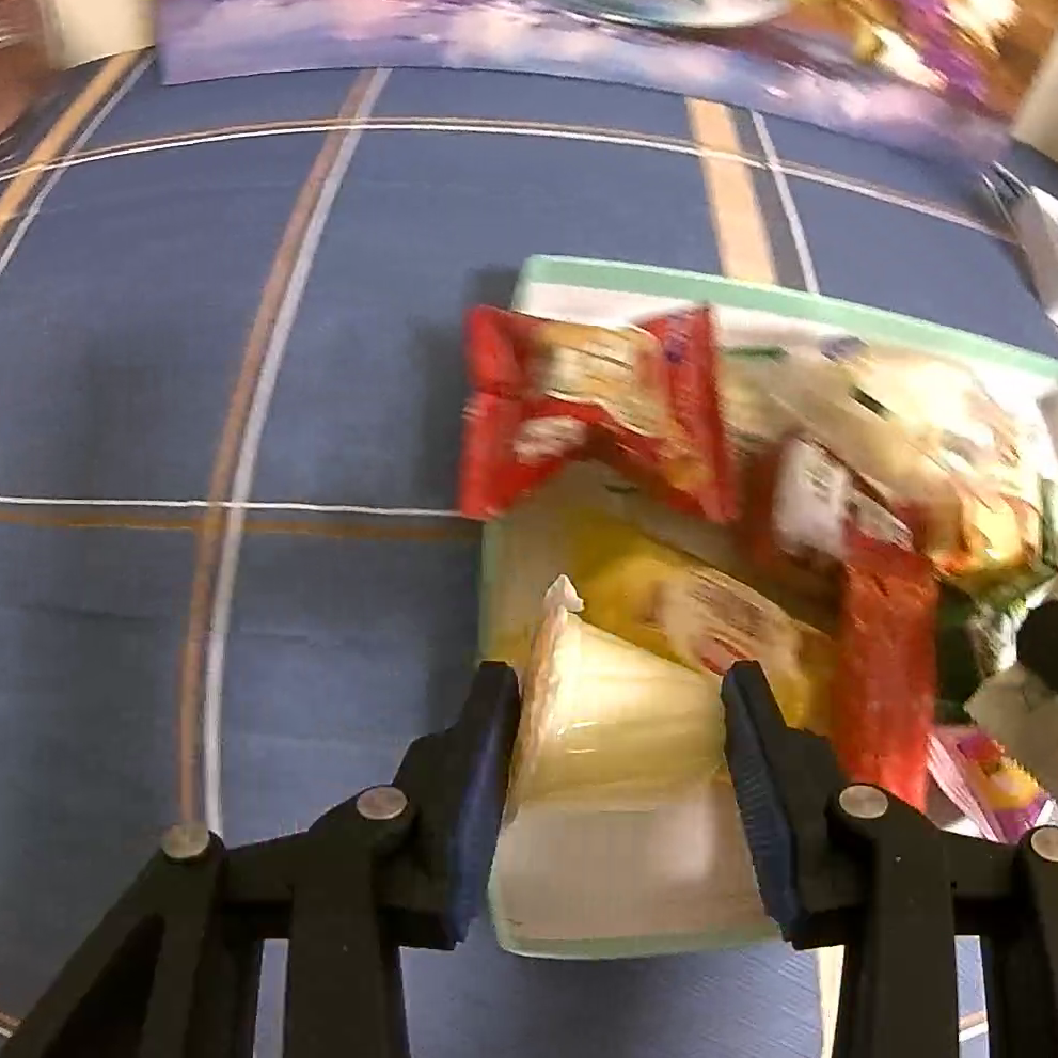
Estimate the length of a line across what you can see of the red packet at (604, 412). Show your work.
Actual span: about 7.9 cm
Edge pixels: (465, 411), (721, 414)
Apparent span = sqrt((721 - 465)^2 + (414 - 411)^2) = 256 px
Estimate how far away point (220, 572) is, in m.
0.195
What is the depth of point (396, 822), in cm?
7.3
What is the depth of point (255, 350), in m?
0.230
